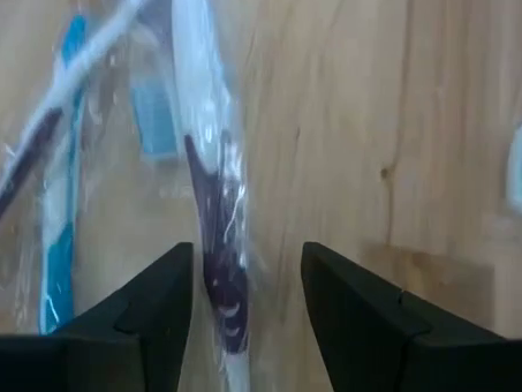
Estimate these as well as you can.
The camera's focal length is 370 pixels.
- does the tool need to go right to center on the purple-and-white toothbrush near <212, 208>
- No
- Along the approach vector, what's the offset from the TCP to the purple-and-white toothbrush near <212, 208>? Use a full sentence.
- The fingertips would come level with the purple-and-white toothbrush near <212, 208> after a forward move of 0.011m.
